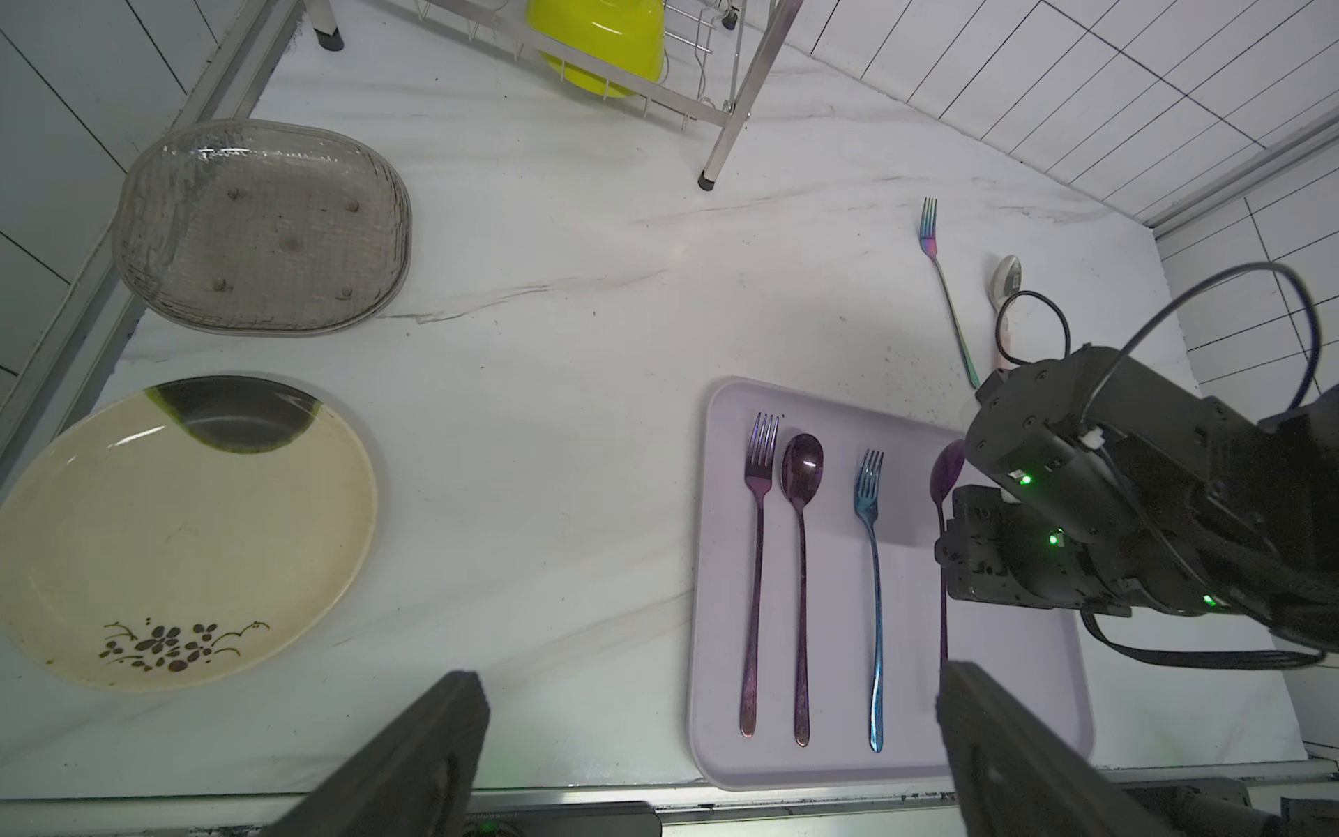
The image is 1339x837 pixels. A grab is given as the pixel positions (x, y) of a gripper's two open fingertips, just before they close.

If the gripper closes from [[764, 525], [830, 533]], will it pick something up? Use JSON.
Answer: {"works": false, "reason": "slips"}

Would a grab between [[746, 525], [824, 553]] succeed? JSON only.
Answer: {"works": false, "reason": "slips"}

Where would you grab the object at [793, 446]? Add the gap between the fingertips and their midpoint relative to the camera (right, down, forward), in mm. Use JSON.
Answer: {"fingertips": [[756, 460], [831, 490]], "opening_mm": 72, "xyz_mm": [92, 45, 385]}

